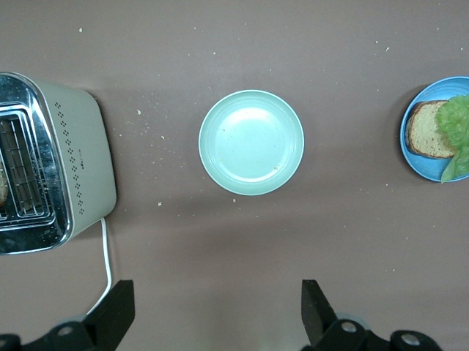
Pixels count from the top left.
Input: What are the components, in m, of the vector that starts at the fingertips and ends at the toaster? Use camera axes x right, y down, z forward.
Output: [-0.235, -0.054, 0.222]
